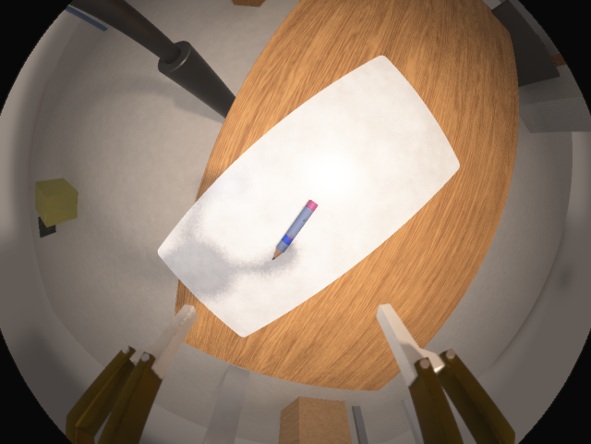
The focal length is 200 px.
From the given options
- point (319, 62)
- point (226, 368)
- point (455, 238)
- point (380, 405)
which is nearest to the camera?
point (319, 62)

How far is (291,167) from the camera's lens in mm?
327

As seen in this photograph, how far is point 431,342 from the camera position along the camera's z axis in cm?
124.2

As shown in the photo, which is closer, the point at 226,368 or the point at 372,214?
the point at 372,214

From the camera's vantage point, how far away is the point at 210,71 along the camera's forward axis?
1.176 ft

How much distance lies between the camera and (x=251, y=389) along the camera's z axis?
139.3 cm

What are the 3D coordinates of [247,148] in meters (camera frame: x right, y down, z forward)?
(-0.085, -0.129, 0.320)

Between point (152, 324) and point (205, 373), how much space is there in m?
0.697

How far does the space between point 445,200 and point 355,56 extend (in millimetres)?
350

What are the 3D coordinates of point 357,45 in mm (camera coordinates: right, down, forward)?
(126, -355, 266)

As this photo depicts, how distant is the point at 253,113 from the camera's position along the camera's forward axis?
30.6 centimetres

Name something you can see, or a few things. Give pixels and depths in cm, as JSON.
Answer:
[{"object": "marker", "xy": [295, 228], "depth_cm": 33.2}]

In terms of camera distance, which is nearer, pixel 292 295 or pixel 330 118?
pixel 330 118

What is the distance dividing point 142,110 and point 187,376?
2442 millimetres

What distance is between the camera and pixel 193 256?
1.207ft

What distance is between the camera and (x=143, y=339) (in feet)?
4.291

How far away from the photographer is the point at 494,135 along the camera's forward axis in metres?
0.288

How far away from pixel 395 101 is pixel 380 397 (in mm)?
2659
